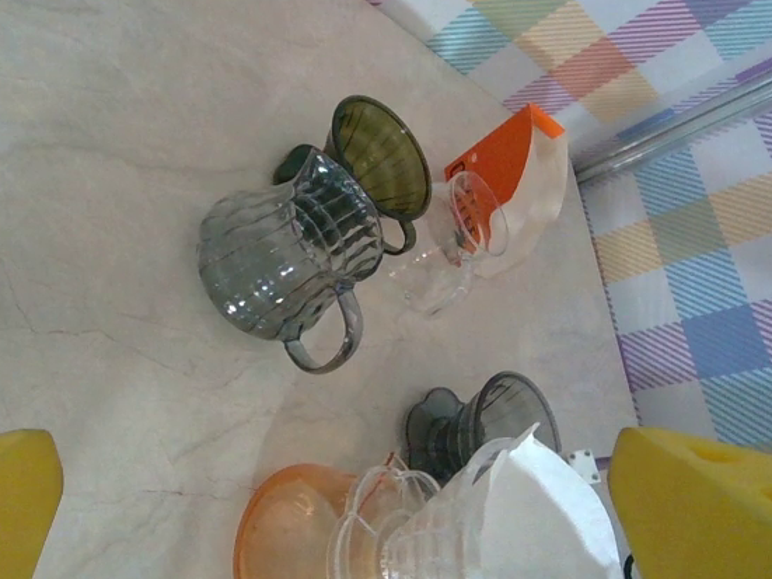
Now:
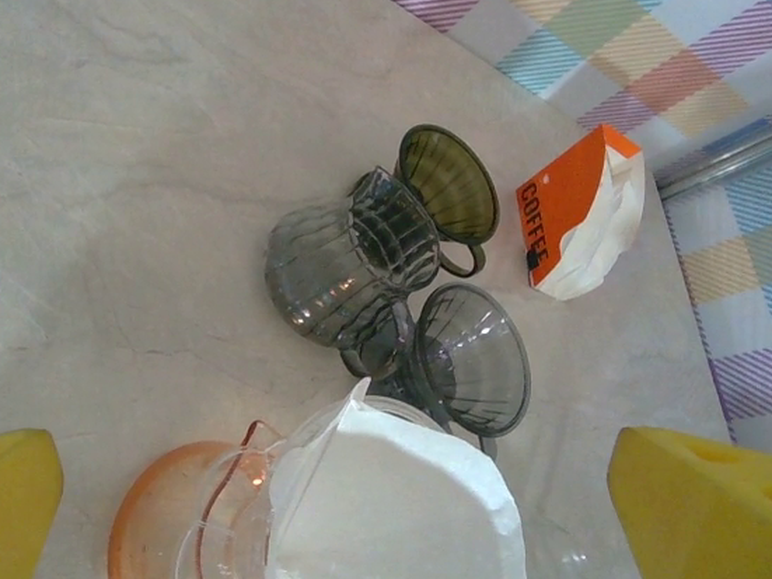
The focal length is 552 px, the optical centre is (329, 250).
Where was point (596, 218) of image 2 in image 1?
[521, 197]
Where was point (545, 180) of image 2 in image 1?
[473, 158]
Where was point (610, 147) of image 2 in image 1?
[536, 128]
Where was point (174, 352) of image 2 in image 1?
[82, 332]
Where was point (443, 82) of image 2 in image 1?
[374, 55]
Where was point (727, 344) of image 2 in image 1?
[633, 321]
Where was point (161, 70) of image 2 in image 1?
[69, 20]
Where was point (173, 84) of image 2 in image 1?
[82, 37]
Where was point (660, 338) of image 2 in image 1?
[576, 315]
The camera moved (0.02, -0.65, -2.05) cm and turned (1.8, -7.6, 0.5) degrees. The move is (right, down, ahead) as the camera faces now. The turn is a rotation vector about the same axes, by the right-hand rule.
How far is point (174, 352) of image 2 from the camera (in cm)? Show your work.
In image 1: (82, 332)
Lens distortion: small
With the camera's turn undone = (82, 332) rotated by (-1.8, 7.6, -0.5) degrees = (165, 347)
Disparity in x = 165 − 174 = -9 px, too small to triangulate
Depth ≈ 34.0 cm
